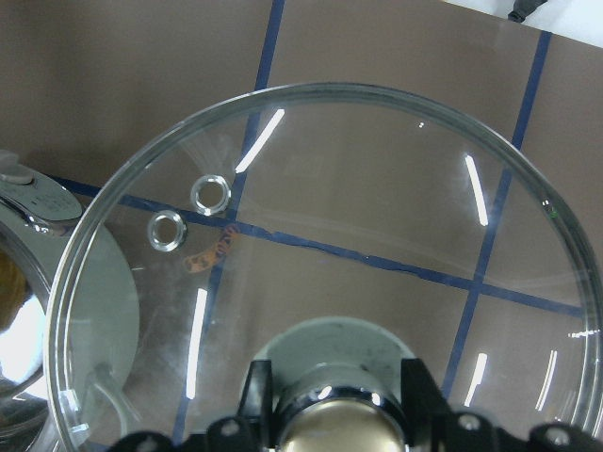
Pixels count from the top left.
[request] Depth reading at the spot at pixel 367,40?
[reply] 39.3 cm
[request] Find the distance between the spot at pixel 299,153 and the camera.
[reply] 39.7 cm
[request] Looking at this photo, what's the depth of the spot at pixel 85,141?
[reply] 38.9 cm
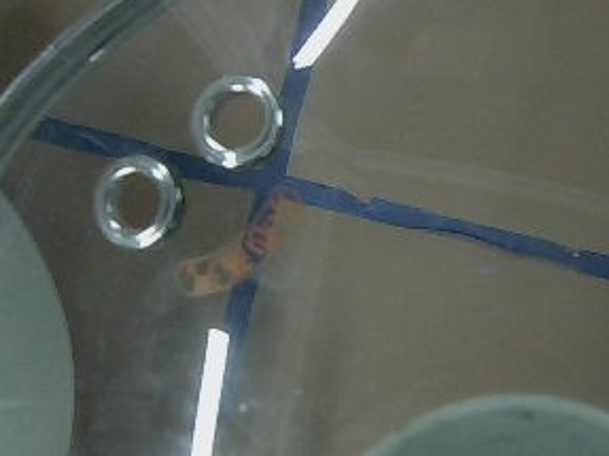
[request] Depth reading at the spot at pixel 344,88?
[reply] 37.9 cm
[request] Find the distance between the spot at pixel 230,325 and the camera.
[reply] 39.2 cm
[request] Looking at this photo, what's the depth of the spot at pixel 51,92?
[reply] 19.8 cm
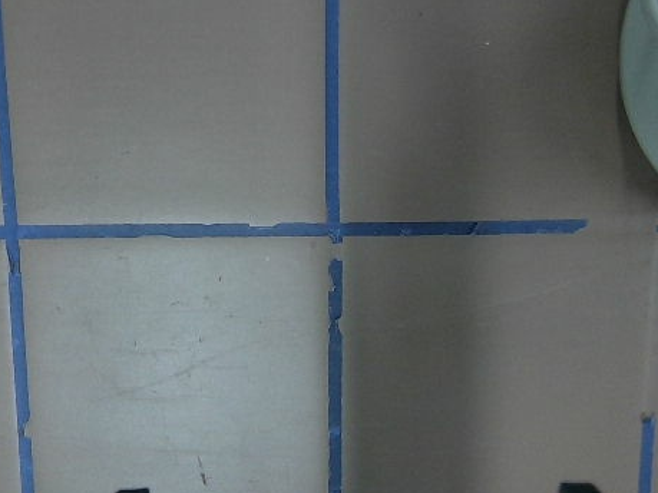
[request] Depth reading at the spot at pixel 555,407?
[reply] 50.8 cm
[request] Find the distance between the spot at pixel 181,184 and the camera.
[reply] 47.7 cm
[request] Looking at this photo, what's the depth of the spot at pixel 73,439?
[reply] 50.0 cm
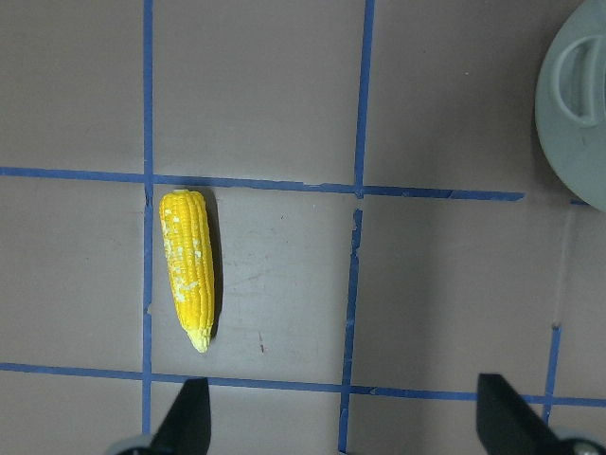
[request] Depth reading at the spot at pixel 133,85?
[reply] 47.7 cm
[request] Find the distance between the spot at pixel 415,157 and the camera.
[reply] 48.2 cm
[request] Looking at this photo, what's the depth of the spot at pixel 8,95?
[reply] 48.1 cm
